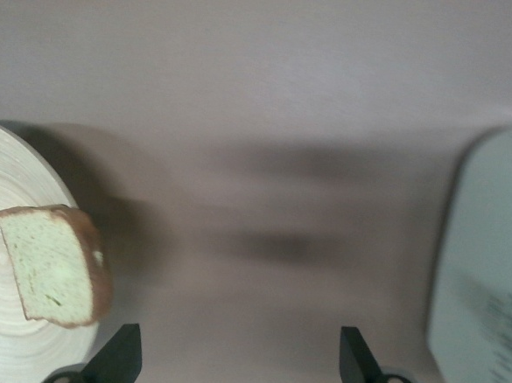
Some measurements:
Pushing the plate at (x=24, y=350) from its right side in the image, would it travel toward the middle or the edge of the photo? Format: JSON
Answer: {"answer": "the edge"}
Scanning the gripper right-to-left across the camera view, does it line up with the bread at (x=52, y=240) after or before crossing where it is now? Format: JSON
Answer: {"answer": "after"}
